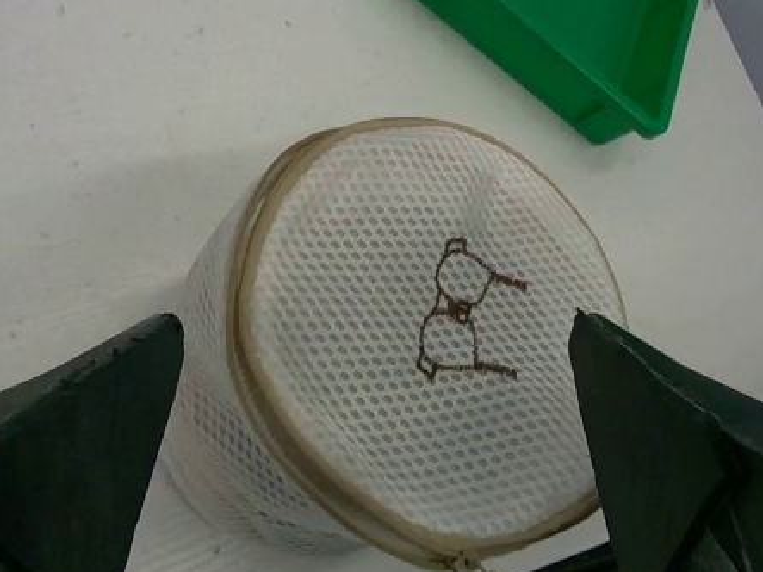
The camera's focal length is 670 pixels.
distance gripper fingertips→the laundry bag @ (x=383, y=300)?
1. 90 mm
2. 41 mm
1
